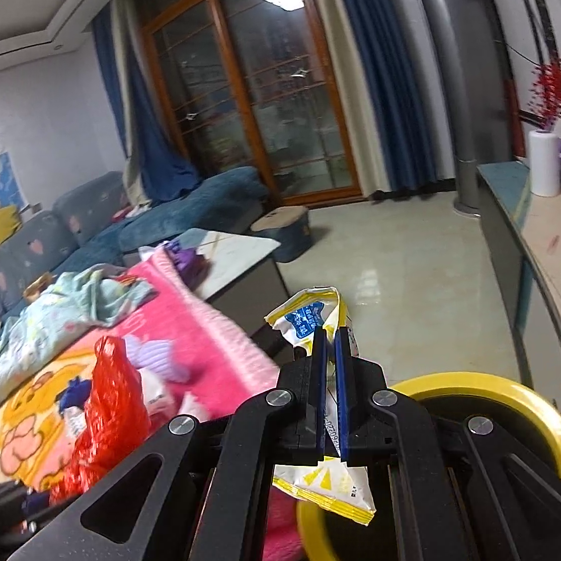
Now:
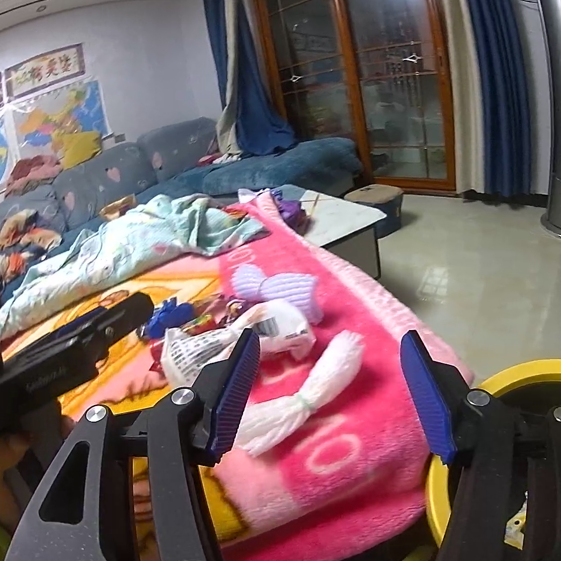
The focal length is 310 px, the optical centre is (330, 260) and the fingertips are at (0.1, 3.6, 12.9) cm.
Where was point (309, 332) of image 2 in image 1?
[166, 396]
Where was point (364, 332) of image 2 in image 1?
[220, 385]
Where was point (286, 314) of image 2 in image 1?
[148, 381]
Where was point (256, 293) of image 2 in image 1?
[135, 361]
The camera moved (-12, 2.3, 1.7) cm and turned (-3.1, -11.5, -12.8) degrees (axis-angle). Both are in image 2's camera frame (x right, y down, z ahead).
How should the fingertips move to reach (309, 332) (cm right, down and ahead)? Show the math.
Match in image 1: (166, 396)
Lens distortion: too large to triangulate
Depth by eye ≈ 28.8 cm
Right of the camera ≈ -2.0 cm
Down from the camera ≈ 6.9 cm
Offset = (right, down, depth) - fingertips = (-2.0, 6.9, 28.8) - (0.1, 3.6, 12.9) = (-2.1, 3.3, 15.9) cm
Would the fingertips close on that exact spot? no
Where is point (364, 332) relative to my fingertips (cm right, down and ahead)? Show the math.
Match in image 1: (220, 385)
Lens distortion: too large to triangulate
Depth by eye ≈ 32.9 cm
Right of the camera ≈ 3.7 cm
Down from the camera ≈ 7.8 cm
Offset = (right, down, depth) - fingertips = (3.7, 7.8, 32.9) - (0.1, 3.6, 12.9) = (3.6, 4.2, 20.0) cm
Would the fingertips close on that exact spot? no
